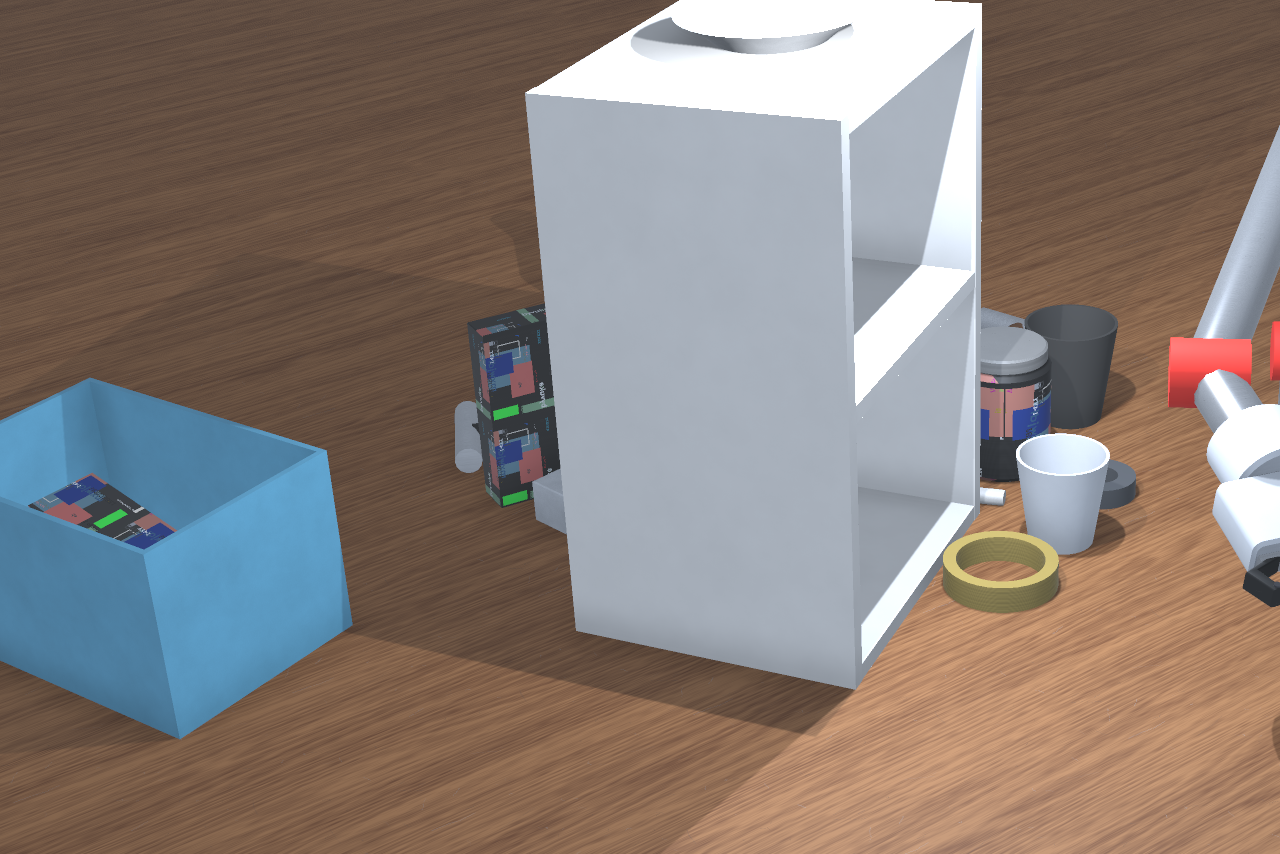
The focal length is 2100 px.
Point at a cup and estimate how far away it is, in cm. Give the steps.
Pixel: (1076, 360)
Endpoints: (1066, 304), (1096, 422)
Apparent size = √((1096 - 1066)² + (422 - 304)²) = 122 px
Actual size ≈ 12.1 cm
Depth = focal length × actual size / apparent size = 2100 × 12.1 / 122 = 208.3 cm
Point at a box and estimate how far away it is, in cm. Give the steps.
Pixel: (514, 402)
Endpoints: (506, 313), (526, 500)
Apparent size = √((526 - 506)² + (500 - 313)²) = 188 px
Actual size ≈ 18.4 cm
Depth = focal length × actual size / apparent size = 2100 × 18.4 / 188 = 205.5 cm
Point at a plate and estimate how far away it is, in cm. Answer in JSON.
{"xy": [768, 22], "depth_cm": 169.2}
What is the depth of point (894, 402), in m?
1.895
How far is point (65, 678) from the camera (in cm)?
175.0
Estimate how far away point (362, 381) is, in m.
2.275
